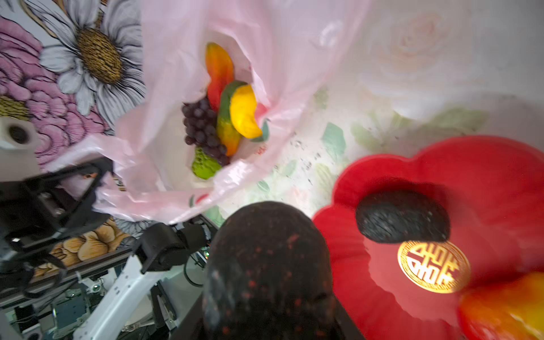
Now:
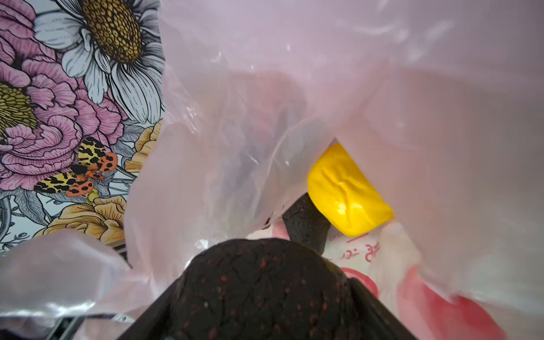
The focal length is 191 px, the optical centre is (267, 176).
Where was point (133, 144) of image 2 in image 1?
hidden
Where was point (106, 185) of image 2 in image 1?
hidden
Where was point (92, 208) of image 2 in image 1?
hidden
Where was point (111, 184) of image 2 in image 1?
hidden
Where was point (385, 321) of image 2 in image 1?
on the gripper
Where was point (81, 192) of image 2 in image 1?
hidden
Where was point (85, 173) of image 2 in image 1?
hidden
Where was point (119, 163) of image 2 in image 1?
hidden
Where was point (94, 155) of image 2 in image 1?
hidden
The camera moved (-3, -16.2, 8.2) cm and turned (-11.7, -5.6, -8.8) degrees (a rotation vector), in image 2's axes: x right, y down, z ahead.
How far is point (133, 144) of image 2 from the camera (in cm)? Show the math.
Same point in image 1: hidden, so can't triangulate
Depth ≈ 46.3 cm
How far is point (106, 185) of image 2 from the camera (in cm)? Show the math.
Same point in image 1: hidden, so can't triangulate
Depth ≈ 47.7 cm
